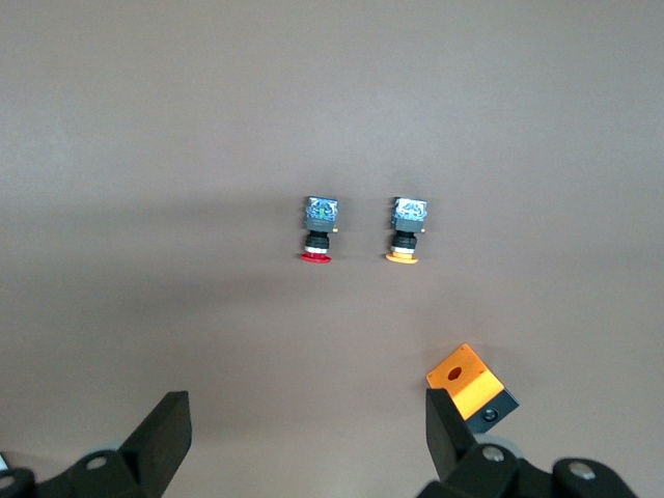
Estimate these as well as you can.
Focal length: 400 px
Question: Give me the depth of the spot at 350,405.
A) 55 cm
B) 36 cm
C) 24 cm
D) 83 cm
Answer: A)

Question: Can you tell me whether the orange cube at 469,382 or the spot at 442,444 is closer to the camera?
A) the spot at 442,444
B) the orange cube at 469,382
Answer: A)

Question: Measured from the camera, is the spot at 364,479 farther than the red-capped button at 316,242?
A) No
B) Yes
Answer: B)

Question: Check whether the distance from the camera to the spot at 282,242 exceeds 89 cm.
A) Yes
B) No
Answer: B)

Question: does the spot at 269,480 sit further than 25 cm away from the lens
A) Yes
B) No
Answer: A)

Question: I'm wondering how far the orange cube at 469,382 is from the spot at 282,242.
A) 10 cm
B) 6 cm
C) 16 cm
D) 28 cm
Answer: D)

